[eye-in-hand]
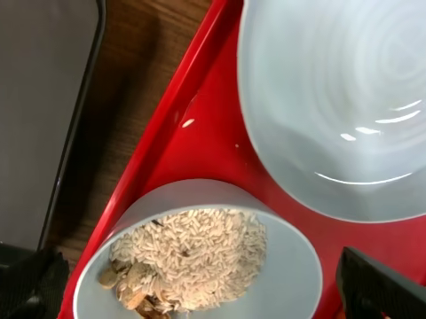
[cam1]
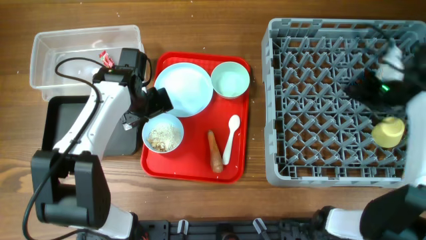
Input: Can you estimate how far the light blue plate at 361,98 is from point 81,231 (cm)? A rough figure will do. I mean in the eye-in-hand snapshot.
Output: 18 cm.
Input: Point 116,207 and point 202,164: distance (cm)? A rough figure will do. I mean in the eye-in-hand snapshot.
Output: 5 cm.
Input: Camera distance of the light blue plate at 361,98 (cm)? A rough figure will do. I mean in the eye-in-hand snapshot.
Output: 16 cm.
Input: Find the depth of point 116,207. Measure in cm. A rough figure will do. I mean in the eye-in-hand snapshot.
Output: 15 cm.
